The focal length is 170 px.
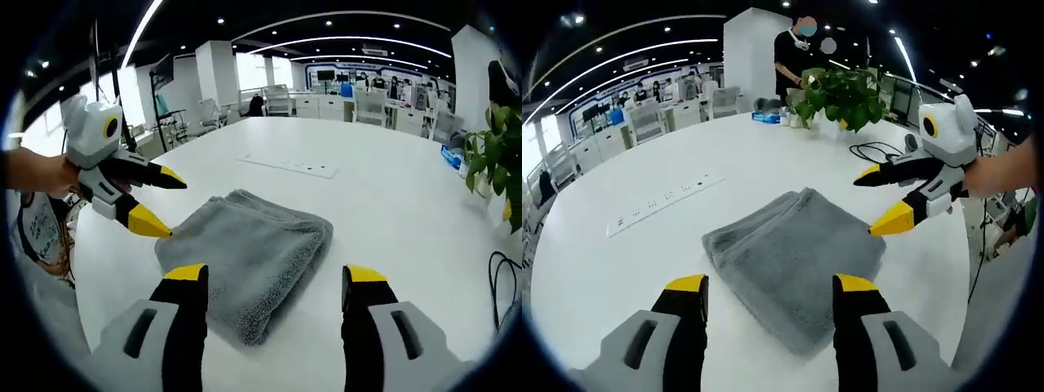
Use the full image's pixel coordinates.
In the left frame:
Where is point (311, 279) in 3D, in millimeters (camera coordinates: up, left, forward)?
(-103, -48, 179)

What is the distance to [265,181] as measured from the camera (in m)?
0.380

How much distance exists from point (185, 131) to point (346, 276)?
3512mm

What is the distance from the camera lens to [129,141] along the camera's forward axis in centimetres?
67.7

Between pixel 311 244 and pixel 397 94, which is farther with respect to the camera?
pixel 397 94

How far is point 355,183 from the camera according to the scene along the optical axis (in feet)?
1.078

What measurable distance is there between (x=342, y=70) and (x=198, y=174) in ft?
24.019

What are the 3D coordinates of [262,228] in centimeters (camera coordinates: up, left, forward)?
(-4.7, 0.9, 21.1)

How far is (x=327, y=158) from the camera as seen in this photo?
0.445 meters

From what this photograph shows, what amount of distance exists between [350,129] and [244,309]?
770 millimetres

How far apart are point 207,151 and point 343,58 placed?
7323 millimetres

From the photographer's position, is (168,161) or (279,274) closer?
(279,274)

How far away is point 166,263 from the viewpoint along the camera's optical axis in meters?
0.180

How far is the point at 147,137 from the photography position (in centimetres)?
169.6

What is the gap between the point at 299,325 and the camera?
135mm

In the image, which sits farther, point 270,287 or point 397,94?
point 397,94

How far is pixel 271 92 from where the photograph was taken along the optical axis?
2582 mm
